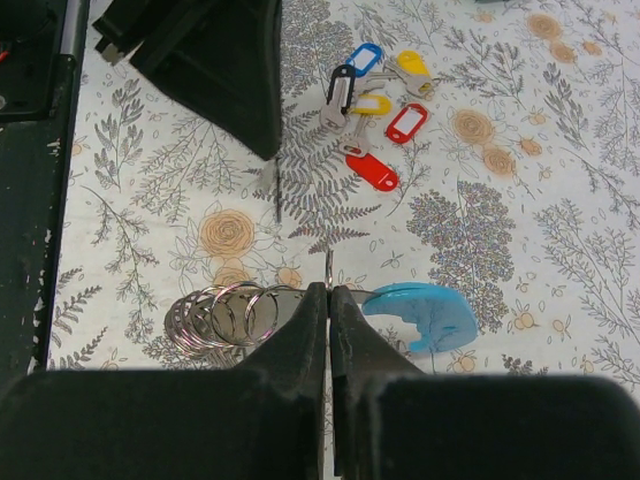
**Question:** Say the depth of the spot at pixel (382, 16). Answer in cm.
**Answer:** 45.4 cm.

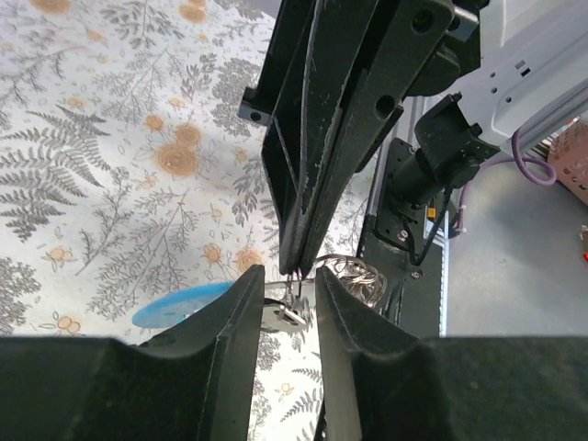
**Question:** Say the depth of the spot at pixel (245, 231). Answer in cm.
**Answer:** 38.7 cm.

